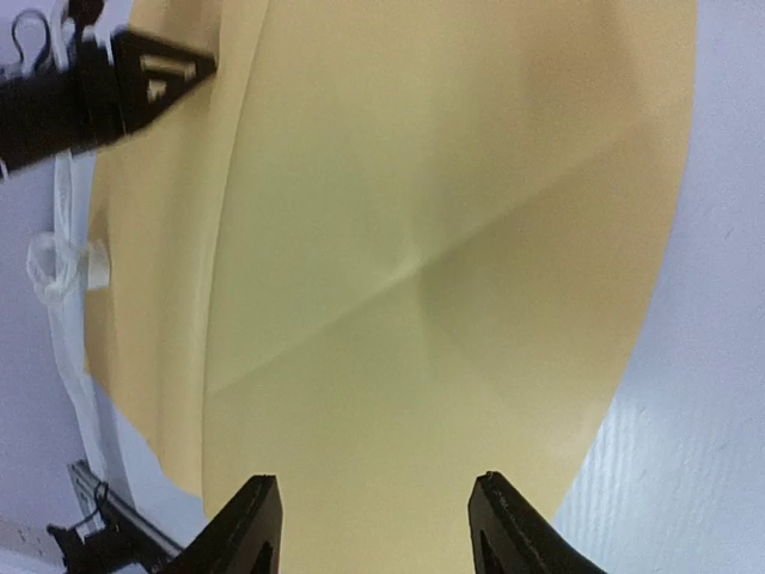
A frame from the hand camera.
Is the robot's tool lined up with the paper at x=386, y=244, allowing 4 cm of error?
Yes
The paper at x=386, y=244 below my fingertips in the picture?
No.
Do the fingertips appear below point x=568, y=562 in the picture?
No.
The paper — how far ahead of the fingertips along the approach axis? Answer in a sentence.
I'd say 12.2 cm.
